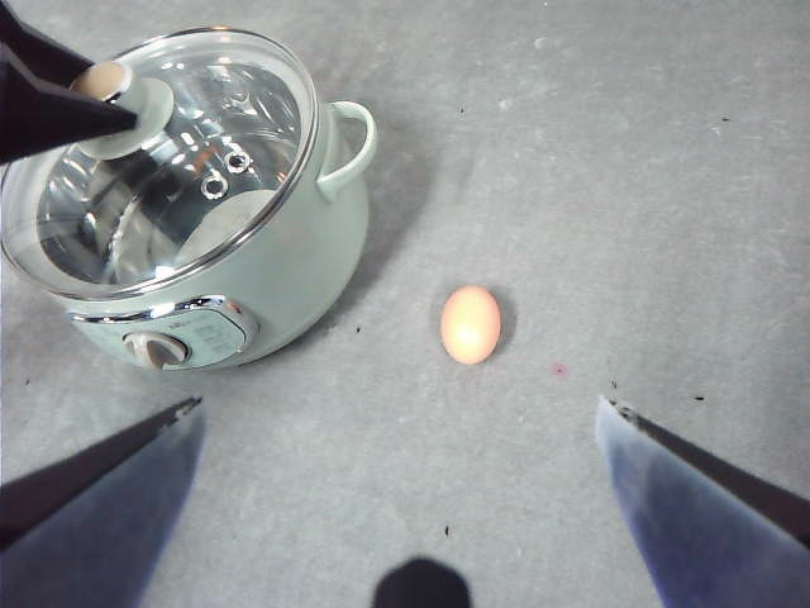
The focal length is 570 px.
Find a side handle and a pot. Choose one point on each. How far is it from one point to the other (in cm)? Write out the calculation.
Side handle: at (348, 146), depth ≈ 40.6 cm
Pot: at (304, 266), depth ≈ 39.3 cm
Gap across the image ≈ 9.1 cm
Depth gap = 40.6 − 39.3 = 1.3 cm
Total distance = √(gap across the image² + depth gap²) = √(9.1² + 1.3²) = 9.2 cm
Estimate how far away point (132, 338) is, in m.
0.369
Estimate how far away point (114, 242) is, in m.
0.455
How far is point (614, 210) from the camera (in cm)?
45.4
